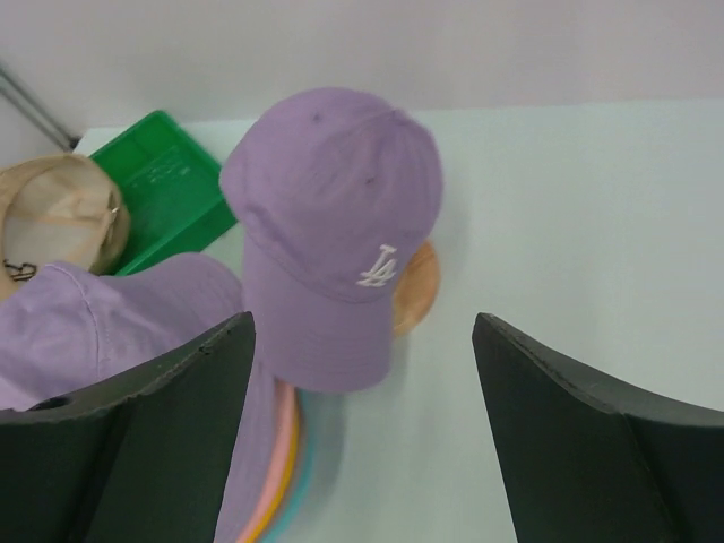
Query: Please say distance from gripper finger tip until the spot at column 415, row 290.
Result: Roughly 32.4 cm
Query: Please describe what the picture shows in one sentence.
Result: Between two dark gripper fingers, a purple baseball cap with a white logo is seen on a pale surface, with another purple fabric item, a green container and a round beige object to the left.
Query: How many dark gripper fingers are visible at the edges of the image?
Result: Two gripper fingers
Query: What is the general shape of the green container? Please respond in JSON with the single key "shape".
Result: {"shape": "rectangular"}
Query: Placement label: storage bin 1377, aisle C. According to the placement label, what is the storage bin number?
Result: Bin 1377
